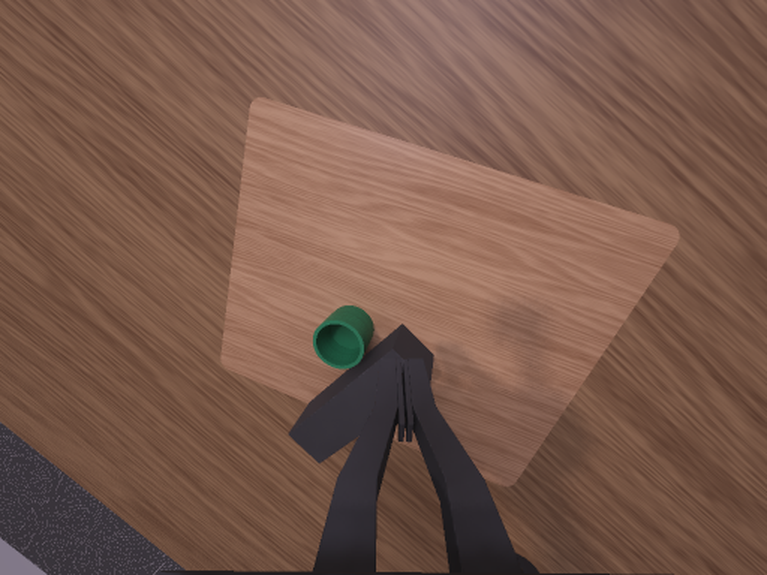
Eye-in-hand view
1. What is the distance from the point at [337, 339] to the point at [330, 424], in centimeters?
7.1 cm.
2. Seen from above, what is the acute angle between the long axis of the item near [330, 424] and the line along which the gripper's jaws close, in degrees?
47°.
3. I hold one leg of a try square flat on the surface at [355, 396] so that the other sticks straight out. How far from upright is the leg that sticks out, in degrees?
0°.
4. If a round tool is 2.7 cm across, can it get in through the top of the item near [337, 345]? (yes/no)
Yes.
